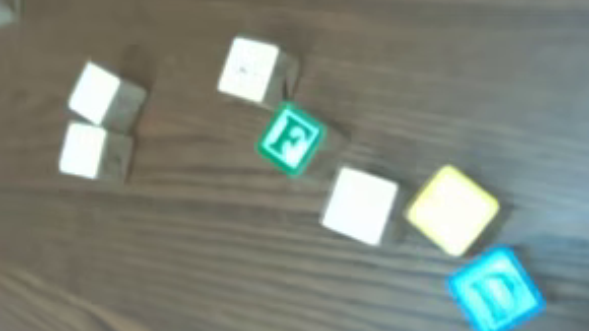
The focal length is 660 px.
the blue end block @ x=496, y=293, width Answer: Roughly 2.9 centimeters.
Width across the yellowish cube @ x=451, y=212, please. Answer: Roughly 3.2 centimeters.
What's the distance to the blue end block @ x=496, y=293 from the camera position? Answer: Roughly 27.7 centimeters.
